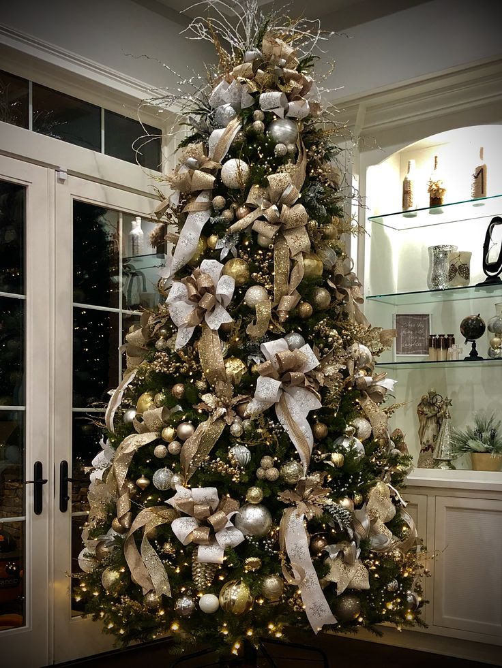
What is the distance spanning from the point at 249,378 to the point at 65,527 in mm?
1314

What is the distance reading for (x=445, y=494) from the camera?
307cm

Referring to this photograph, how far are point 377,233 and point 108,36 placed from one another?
63.5 inches

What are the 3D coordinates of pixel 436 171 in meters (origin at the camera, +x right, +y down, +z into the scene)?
(0.94, -0.82, 3.57)

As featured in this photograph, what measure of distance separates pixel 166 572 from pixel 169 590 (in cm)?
5

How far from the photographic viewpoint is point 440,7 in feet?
10.7

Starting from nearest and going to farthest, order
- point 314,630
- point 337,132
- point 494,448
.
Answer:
point 314,630 < point 337,132 < point 494,448

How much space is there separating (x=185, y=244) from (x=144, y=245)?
1.20 metres

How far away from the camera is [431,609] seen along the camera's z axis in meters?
3.04

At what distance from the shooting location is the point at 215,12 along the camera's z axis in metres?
3.53

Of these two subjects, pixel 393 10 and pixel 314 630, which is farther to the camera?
pixel 393 10

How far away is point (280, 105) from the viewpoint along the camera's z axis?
7.61ft

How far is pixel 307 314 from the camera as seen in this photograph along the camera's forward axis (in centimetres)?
223

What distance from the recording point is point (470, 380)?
11.0 feet

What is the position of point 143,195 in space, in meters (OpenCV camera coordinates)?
(-0.53, -0.68, 3.48)

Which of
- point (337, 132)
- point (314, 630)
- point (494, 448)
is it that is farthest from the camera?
point (494, 448)

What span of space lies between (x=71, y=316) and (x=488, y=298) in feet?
6.34

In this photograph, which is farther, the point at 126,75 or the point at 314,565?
the point at 126,75

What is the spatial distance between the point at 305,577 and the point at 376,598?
319 mm

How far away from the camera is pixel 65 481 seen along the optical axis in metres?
3.00

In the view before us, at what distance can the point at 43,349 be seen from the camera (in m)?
2.97

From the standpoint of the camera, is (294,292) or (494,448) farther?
(494,448)

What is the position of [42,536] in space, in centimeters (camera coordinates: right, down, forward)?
(-86, 84, 292)
